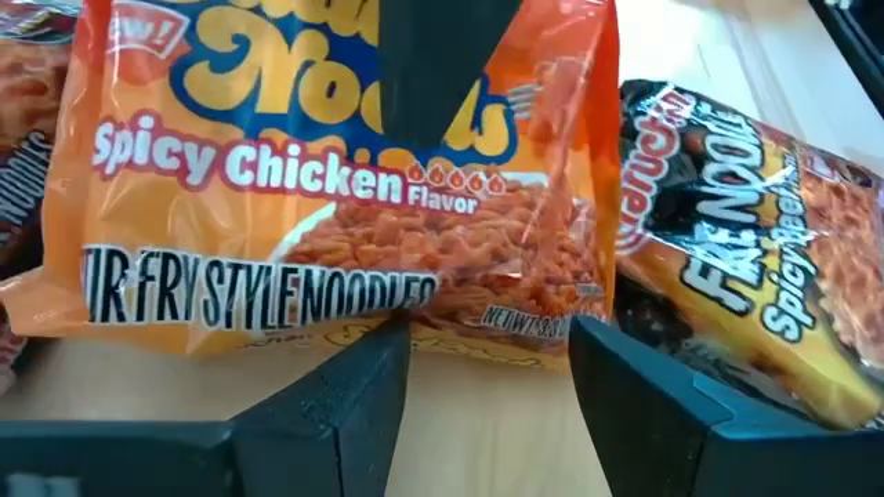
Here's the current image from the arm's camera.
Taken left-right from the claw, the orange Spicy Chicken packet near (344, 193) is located 3.0 centimetres left.
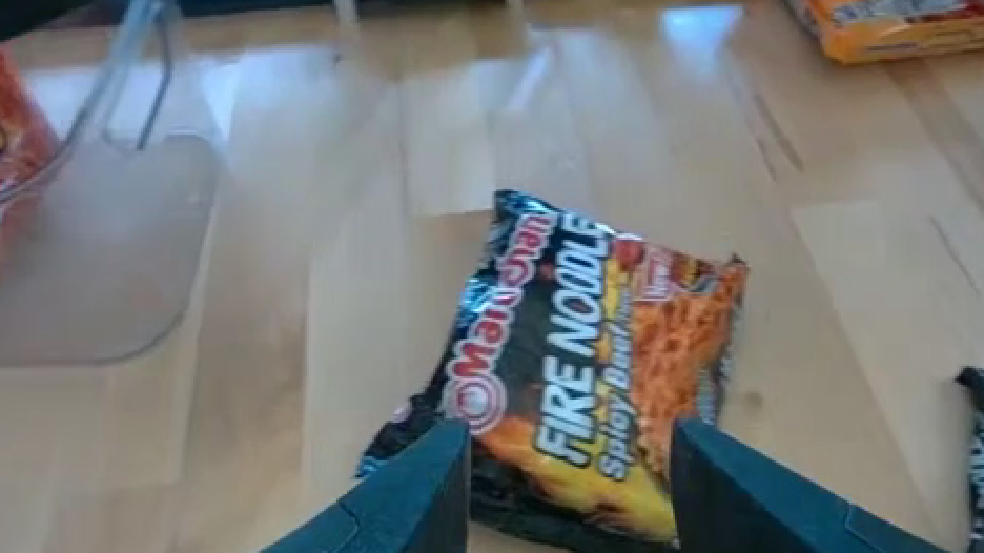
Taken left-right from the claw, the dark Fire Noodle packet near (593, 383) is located 2.1 centimetres right.
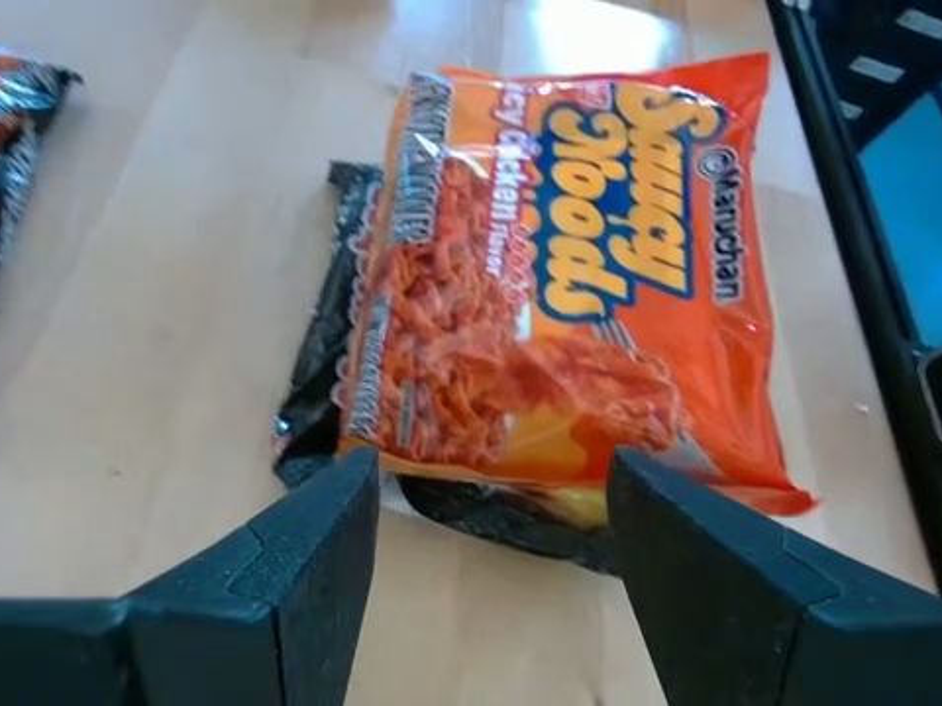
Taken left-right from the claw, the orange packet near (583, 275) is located 2.8 centimetres right.
